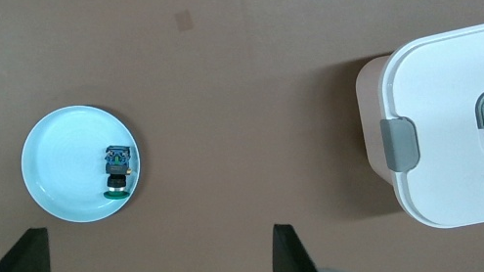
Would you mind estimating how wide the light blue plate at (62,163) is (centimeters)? 18.4 cm or so.
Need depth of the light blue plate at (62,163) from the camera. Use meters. Maybe 0.599 m.
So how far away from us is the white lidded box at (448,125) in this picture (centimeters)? It's about 44.5 cm away.
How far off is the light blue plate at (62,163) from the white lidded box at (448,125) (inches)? Approximately 21.1 in.
